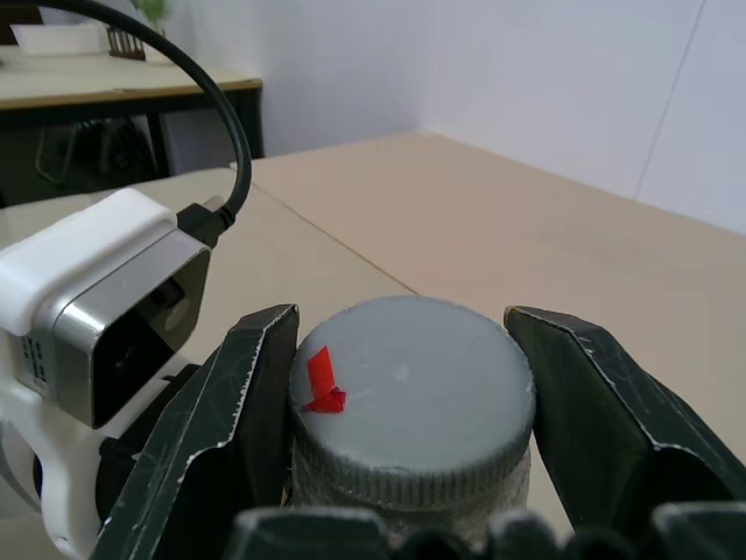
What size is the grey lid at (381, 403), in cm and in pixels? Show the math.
Actual span ≈ 4.3 cm
Endpoints: (291, 403), (534, 403)
Span in the image = 534 - 291 = 243 px
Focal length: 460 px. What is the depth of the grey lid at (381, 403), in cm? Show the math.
Distance = focal length · actual span / span in the image = 460 · 4.3 / 243 = 8.1 cm
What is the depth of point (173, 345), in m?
0.13
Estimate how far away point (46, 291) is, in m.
0.09
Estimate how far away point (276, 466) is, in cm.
7.6
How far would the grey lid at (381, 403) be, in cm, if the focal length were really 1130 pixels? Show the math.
Distance = focal length · actual span / span in the image = 1130 · 4.3 / 243 = 20.0 cm
